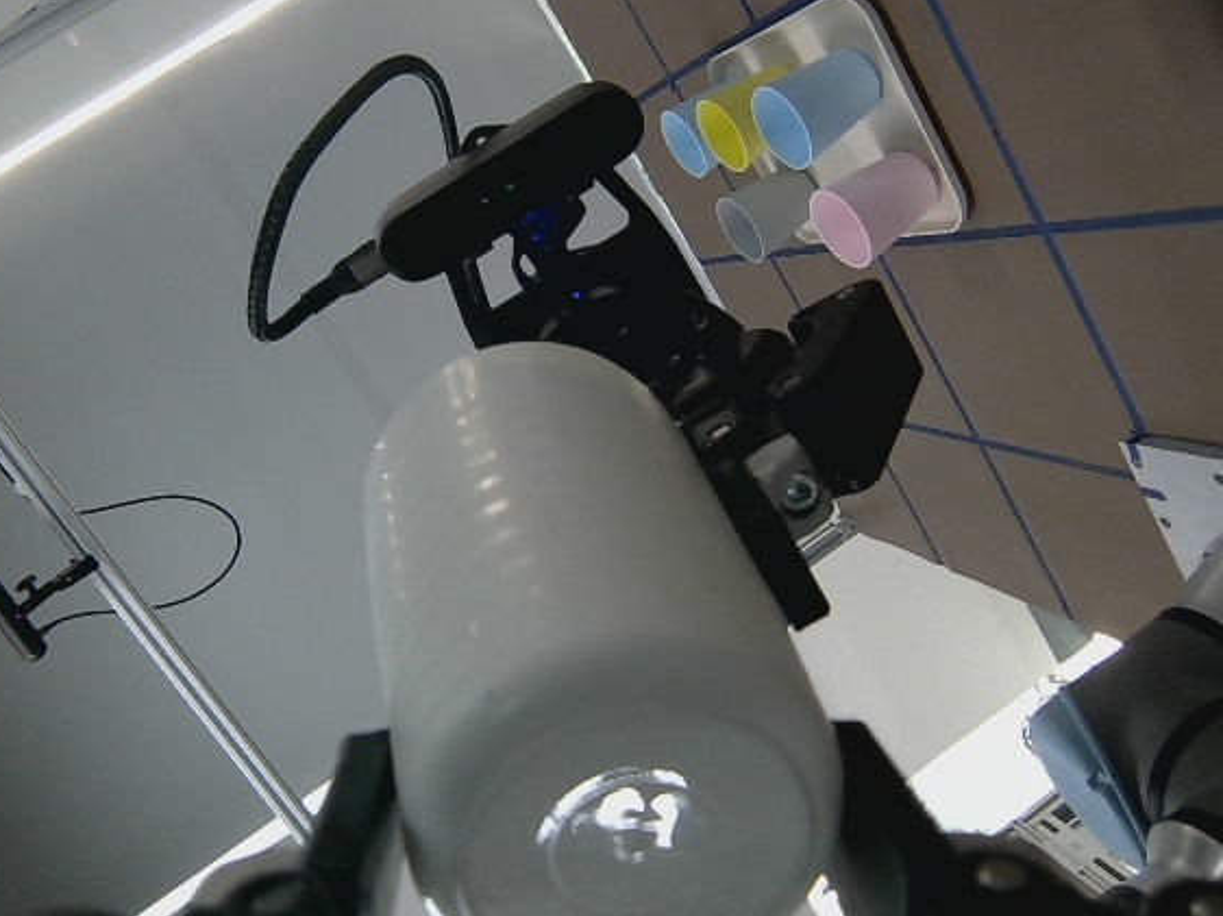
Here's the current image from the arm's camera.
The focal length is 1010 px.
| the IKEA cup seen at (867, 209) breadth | 7 cm |
